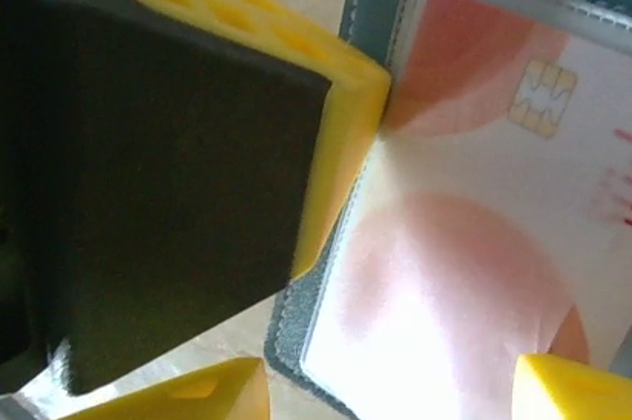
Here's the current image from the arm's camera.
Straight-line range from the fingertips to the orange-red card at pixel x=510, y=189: 38 millimetres.
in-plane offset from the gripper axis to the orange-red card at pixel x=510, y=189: 21 millimetres right and 22 millimetres up.
